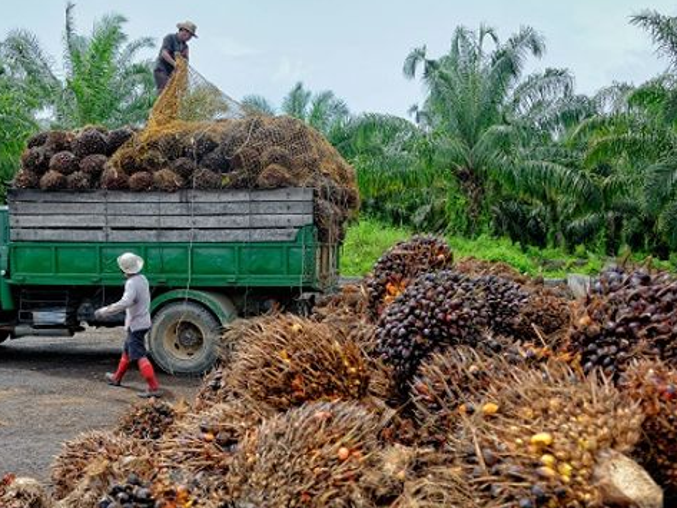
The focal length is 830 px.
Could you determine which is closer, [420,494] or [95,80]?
[420,494]

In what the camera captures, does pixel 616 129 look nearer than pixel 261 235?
No

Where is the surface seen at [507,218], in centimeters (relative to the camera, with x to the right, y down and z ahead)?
(652, -138, 3238)

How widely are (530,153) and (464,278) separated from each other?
20.0m

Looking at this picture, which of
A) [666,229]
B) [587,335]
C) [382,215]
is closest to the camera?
[587,335]

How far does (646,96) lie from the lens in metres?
16.2

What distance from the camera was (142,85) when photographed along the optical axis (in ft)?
76.5

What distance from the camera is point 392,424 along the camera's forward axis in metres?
2.73

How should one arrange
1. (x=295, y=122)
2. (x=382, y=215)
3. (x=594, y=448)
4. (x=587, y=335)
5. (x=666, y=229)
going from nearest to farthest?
(x=594, y=448)
(x=587, y=335)
(x=295, y=122)
(x=666, y=229)
(x=382, y=215)

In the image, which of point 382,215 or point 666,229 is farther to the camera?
point 382,215

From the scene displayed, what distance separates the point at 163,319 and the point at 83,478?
24.0 ft

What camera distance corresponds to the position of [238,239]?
9.87 m

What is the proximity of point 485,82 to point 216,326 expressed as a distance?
13.3 metres

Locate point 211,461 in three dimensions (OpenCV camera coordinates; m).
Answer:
(-0.40, 0.65, 2.63)

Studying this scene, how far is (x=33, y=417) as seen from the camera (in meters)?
7.78

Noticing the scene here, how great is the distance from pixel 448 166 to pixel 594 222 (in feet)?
38.5

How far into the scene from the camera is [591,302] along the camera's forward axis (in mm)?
2876

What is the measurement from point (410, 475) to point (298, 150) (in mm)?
7578

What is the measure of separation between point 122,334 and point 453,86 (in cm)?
1124

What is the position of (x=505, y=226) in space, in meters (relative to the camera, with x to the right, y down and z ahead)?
(6.42, -1.04, 32.13)

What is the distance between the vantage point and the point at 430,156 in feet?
72.4

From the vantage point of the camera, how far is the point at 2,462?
240 inches

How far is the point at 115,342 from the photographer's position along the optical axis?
43.0ft
